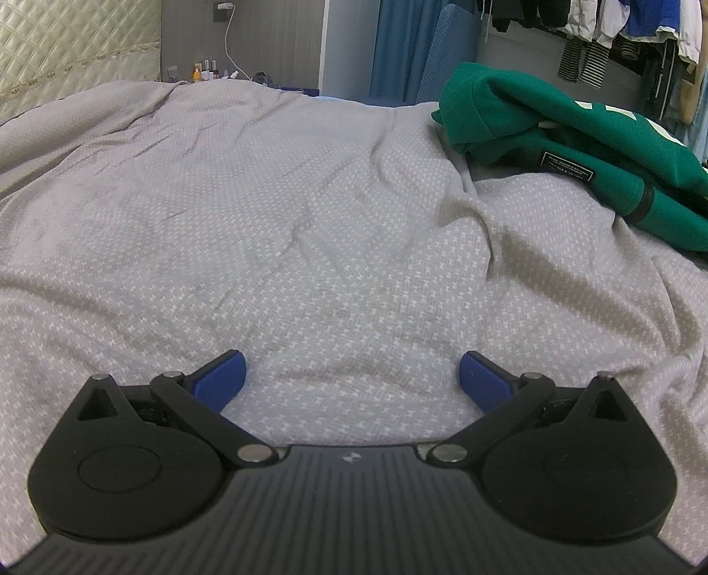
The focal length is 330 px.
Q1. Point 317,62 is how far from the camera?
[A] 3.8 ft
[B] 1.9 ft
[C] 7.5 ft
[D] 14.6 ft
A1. A

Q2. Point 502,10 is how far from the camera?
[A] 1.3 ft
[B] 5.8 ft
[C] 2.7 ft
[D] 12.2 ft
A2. C

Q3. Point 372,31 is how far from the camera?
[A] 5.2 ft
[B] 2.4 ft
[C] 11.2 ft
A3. A

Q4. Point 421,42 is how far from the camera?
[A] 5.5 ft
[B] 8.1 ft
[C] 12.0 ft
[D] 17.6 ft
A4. A

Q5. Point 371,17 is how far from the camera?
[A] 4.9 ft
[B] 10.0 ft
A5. A

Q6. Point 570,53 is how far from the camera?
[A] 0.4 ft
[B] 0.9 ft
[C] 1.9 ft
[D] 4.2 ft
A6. D

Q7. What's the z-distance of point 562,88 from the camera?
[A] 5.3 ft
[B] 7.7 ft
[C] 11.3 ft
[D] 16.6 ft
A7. A

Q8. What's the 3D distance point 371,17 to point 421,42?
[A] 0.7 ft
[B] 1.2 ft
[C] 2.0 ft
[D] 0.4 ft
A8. B

